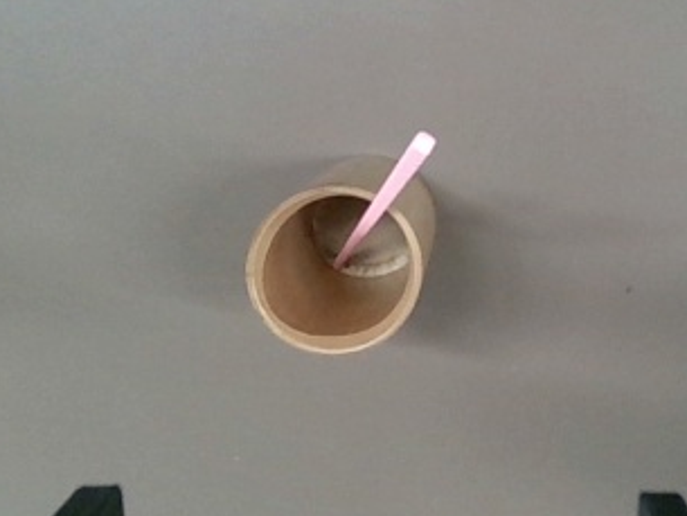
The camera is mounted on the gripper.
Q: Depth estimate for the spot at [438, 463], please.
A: 554 mm.
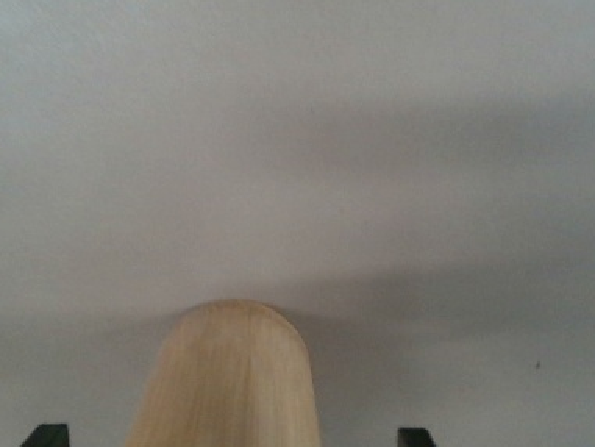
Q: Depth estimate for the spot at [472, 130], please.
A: 279 mm.
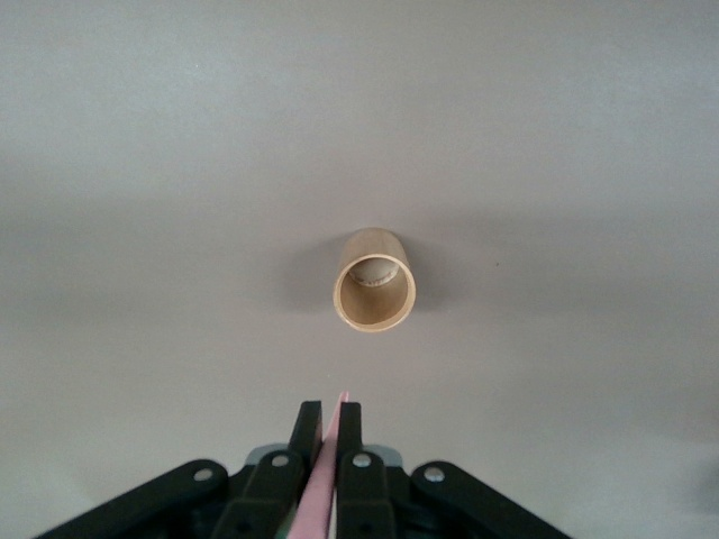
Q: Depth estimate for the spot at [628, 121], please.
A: 490 mm.
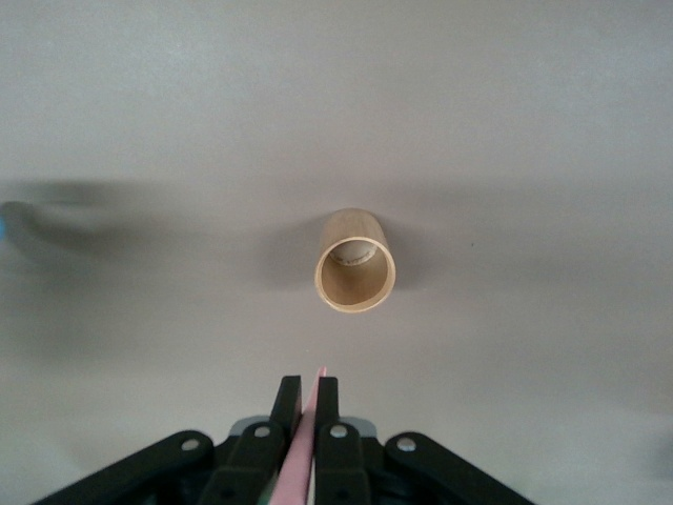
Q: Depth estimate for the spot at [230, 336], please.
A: 566 mm.
